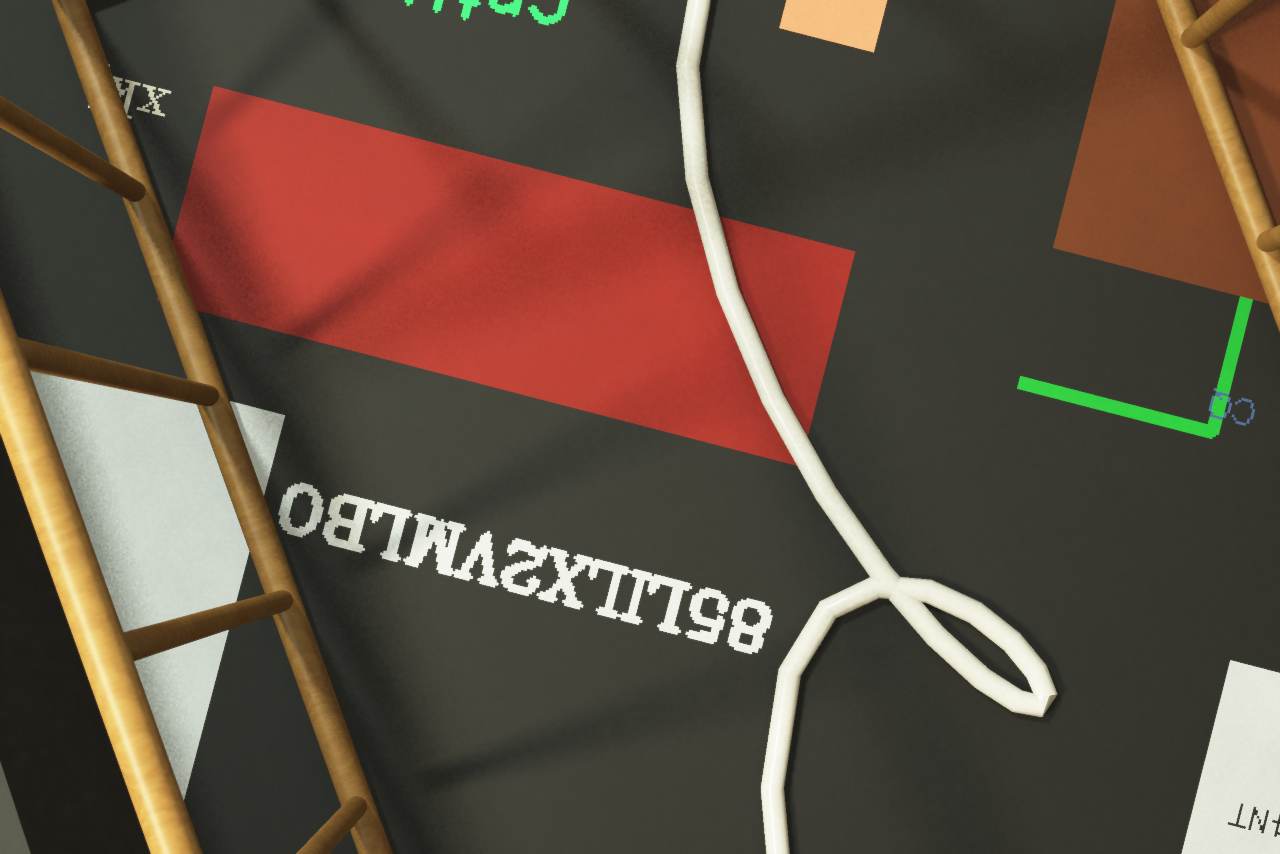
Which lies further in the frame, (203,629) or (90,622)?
(203,629)

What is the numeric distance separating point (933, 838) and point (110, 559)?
0.198 m

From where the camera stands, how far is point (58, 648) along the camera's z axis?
511 millimetres

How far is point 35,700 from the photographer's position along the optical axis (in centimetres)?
48.1

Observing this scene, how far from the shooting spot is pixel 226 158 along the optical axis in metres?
0.569

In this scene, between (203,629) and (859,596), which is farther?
(859,596)

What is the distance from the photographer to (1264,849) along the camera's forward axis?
0.564 m

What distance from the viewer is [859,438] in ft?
1.860

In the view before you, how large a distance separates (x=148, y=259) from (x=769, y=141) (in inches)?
5.66

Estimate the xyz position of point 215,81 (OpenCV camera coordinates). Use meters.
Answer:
(-0.097, -0.079, 0.569)

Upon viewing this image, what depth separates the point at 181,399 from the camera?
1.712 ft

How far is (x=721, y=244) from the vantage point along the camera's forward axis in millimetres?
563

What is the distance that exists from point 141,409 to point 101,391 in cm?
1.0

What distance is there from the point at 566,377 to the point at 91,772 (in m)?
0.140

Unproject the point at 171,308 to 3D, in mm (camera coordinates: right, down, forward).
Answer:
(-106, -27, 560)

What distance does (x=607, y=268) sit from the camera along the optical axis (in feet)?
1.864

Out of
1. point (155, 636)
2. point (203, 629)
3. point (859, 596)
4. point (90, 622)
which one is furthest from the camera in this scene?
point (859, 596)

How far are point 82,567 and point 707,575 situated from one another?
0.219 metres

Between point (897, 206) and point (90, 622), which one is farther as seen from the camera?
point (897, 206)

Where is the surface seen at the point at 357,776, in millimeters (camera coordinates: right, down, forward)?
(-64, 79, 558)

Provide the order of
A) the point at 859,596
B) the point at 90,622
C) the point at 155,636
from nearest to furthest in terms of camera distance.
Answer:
1. the point at 90,622
2. the point at 155,636
3. the point at 859,596

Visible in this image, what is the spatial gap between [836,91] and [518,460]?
112 mm

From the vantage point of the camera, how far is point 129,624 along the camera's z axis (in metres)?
0.566
